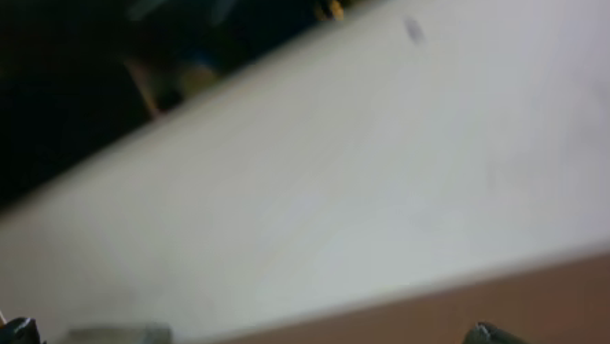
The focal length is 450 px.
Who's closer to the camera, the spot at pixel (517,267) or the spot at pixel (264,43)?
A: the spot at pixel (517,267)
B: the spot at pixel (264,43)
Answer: A
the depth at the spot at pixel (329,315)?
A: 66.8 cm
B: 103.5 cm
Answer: A
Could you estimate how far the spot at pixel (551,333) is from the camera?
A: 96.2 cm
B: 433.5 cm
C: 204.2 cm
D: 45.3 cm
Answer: D
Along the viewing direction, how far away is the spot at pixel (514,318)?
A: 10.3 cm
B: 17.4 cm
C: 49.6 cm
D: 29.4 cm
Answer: C
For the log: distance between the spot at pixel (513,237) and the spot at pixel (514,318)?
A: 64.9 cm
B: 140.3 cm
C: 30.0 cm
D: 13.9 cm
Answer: D
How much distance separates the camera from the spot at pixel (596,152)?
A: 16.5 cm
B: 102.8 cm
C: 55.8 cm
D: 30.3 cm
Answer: C
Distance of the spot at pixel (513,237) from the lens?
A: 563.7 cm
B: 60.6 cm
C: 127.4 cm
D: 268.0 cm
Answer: B
